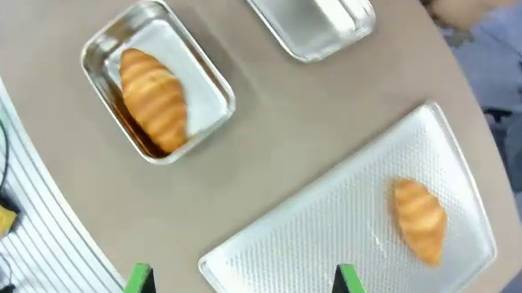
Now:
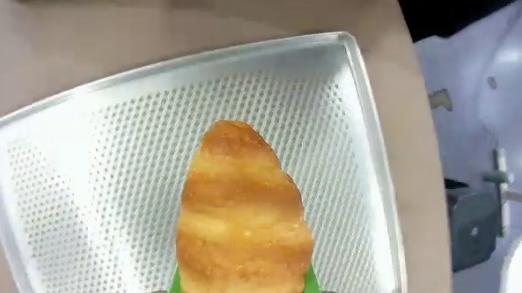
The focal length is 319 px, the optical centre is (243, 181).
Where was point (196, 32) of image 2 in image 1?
[338, 139]
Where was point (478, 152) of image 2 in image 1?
[508, 70]
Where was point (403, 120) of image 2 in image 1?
[474, 144]
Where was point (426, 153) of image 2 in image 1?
[491, 158]
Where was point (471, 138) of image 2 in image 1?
[498, 60]
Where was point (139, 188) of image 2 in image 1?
[335, 254]
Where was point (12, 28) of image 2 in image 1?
[180, 175]
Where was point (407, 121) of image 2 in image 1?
[476, 144]
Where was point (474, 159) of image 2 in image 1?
[506, 78]
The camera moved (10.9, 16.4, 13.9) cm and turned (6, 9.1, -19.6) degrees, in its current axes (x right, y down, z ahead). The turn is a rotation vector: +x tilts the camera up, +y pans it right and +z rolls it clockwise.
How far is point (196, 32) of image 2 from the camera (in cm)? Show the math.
Match in image 1: (338, 139)
Lens distortion: too large to triangulate
Depth by eye ≈ 28.1 cm
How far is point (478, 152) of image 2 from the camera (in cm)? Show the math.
Match in image 1: (508, 70)
Lens distortion: too large to triangulate
Depth by eye ≈ 130.1 cm
